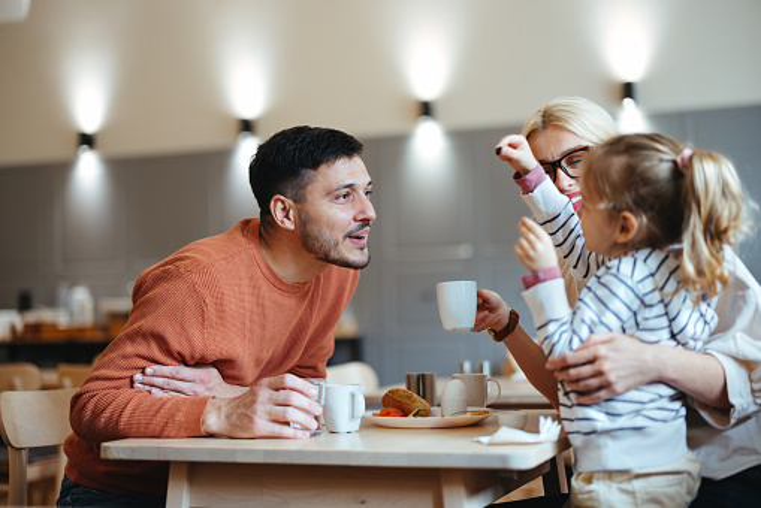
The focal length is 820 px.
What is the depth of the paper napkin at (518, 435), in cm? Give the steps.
Edges: (476, 439), (561, 430)
Physical span ~ 12.7 cm
Span in pixels = sqrt((561 - 476)**2 + (439 - 430)**2) = 85 px
Depth = focal length * physical span / span in pixels = 820 * 12.7 / 85 = 122.5 cm
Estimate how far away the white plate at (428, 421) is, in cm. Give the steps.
Edges: (363, 417), (489, 417)
Physical span ~ 22.9 cm
Span in pixels = 489 - 363 = 126 px
Depth = focal length * physical span / span in pixels = 820 * 22.9 / 126 = 149.0 cm
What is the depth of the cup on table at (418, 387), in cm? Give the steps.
Edges: (432, 372), (432, 406)
Physical span ~ 8.3 cm
Span in pixels = 406 - 372 = 34 px
Depth = focal length * physical span / span in pixels = 820 * 8.3 / 34 = 200.2 cm
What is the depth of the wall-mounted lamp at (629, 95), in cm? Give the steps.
Edges: (627, 81), (629, 105)
Physical span ~ 16.5 cm
Span in pixels = sqrt((629 - 627)**2 + (105 - 81)**2) = 24 px
Depth = focal length * physical span / span in pixels = 820 * 16.5 / 24 = 563.8 cm
